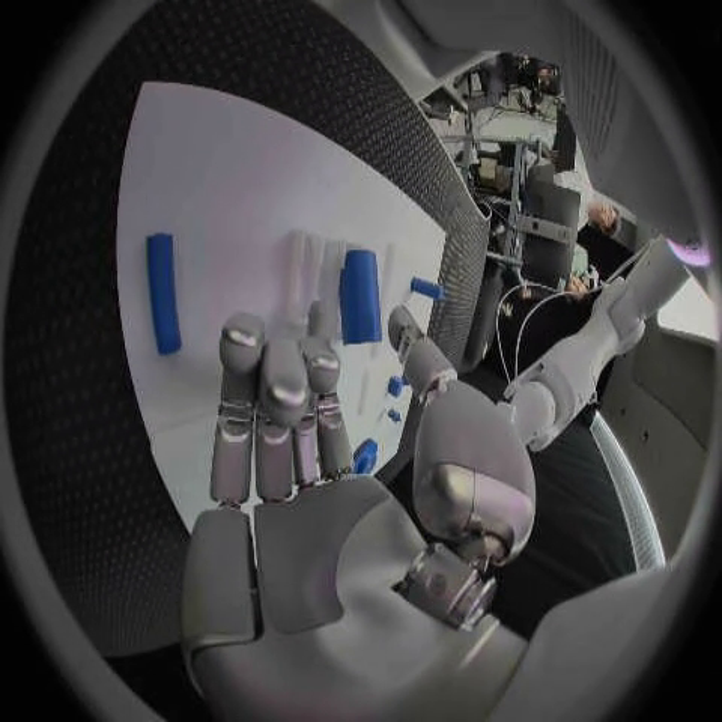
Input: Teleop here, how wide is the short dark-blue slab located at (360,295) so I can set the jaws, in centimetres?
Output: I'd estimate 2.9 centimetres.
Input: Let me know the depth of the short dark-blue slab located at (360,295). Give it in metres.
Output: 0.150 metres or so.
